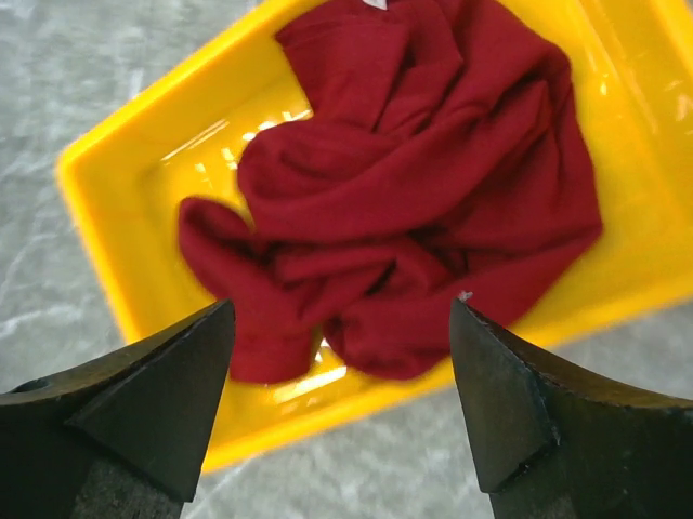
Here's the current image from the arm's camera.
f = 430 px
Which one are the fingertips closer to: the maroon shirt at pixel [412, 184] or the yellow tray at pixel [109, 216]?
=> The maroon shirt
